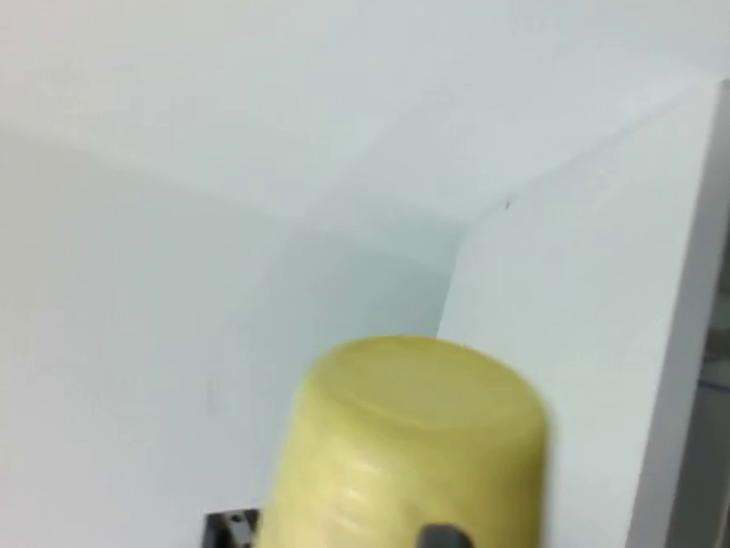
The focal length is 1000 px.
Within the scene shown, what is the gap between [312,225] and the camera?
1315 millimetres

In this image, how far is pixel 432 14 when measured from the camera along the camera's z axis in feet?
2.51

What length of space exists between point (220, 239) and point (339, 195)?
0.19m

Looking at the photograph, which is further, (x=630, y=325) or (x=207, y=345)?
(x=207, y=345)

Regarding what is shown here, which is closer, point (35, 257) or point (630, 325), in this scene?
point (630, 325)

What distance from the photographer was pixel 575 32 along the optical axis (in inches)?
29.09

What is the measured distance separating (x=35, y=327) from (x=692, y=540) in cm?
76.6

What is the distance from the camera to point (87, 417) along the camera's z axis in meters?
1.20

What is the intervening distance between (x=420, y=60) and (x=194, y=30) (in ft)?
0.66

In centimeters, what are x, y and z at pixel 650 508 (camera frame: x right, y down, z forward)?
(21.8, 18.0, 76.3)

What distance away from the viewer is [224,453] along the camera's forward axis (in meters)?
1.26

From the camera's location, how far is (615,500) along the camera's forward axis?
79.1cm

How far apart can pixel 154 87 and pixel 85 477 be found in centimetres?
48.1

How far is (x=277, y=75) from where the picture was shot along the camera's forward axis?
92.2cm

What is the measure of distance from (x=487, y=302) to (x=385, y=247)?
0.731 ft

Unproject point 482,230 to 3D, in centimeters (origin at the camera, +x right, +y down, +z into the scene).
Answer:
(14.4, -5.3, 123.8)

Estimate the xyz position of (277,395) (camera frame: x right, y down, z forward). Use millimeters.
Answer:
(-113, 158, 1295)

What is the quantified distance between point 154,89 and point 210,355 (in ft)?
1.26

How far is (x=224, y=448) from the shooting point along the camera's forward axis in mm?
1261

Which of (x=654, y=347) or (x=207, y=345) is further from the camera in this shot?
(x=207, y=345)

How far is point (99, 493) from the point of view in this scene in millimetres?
1198
